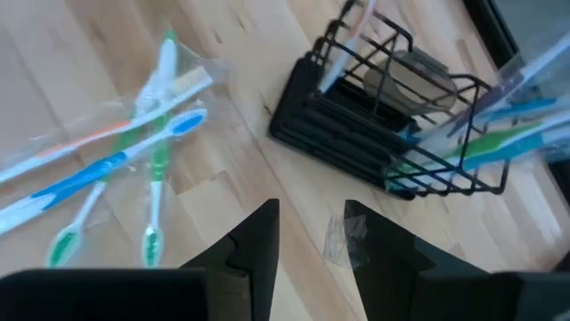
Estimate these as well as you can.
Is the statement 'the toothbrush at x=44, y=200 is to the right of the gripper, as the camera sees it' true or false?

false

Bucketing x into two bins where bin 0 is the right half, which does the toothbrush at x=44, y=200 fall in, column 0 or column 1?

column 1

